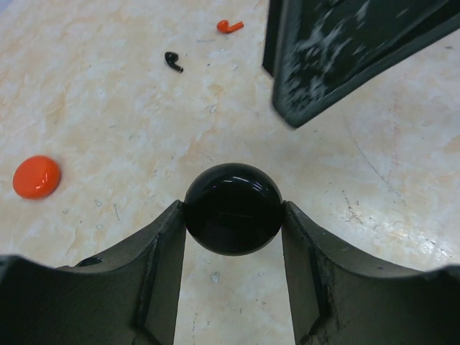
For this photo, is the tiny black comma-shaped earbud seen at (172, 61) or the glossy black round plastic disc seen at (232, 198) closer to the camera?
It's the glossy black round plastic disc.

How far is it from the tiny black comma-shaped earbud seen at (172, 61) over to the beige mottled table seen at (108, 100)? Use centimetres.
Close to 9 cm.

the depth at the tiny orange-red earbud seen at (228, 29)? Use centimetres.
About 34 cm from the camera.

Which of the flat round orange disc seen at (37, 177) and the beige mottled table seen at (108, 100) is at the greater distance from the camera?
The farther one is the beige mottled table.

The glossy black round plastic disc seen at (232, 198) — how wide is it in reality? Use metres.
Just about 0.05 m.

